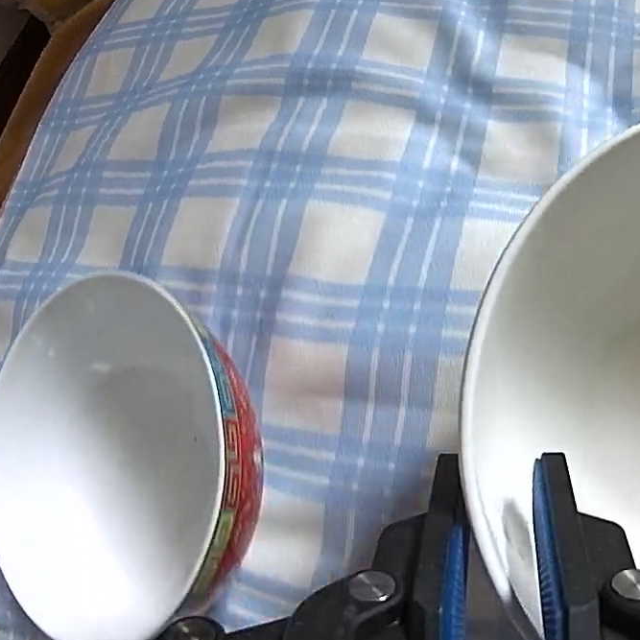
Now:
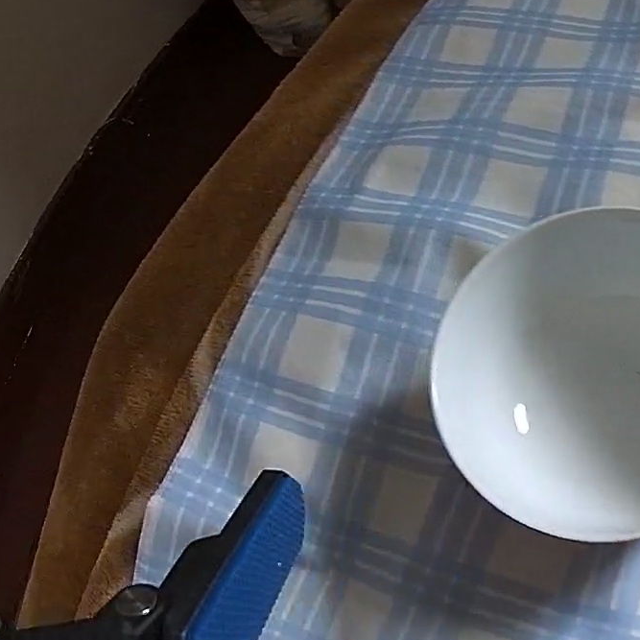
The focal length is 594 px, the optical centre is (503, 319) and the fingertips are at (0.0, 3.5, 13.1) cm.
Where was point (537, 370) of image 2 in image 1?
[93, 454]
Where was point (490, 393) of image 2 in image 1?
[45, 491]
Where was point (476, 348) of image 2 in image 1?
[26, 445]
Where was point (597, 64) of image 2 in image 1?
[208, 63]
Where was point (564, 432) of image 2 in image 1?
[126, 514]
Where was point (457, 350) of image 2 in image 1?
[6, 452]
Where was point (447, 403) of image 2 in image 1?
out of view
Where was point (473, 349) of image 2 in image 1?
[23, 446]
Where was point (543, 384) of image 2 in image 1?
[98, 469]
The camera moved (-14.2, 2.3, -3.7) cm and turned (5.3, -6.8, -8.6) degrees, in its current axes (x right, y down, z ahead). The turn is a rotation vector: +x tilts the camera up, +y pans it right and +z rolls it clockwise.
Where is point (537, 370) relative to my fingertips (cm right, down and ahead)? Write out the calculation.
Same point in image 1: (93, 454)
Lens distortion: too large to triangulate
Depth by eye ≈ 21.3 cm
Right of the camera = (x − centre x) × depth ÷ focal length = (537 − 503) × 21.3 ÷ 594 = 1.2 cm
Down from the camera = (y − centre y) × depth ÷ focal length = (370 − 319) × 21.3 ÷ 594 = 1.8 cm
From the fingertips = (right, down, depth) − fingertips = (1.2, 1.8, 21.3) − (0.0, 3.5, 13.1) = (1.2, -1.7, 8.2) cm
Between the fingers? no
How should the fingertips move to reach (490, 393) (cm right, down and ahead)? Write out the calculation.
Same point in image 1: (45, 491)
Lens distortion: too large to triangulate
Depth by eye ≈ 20.0 cm
Right of the camera = (x − centre x) × depth ÷ focal length = (490 − 503) × 20.0 ÷ 594 = -0.4 cm
Down from the camera = (y − centre y) × depth ÷ focal length = (393 − 319) × 20.0 ÷ 594 = 2.5 cm
From the fingertips = (right, down, depth) − fingertips = (-0.4, 2.5, 20.0) − (0.0, 3.5, 13.1) = (-0.4, -1.0, 6.9) cm
Between the fingers? no
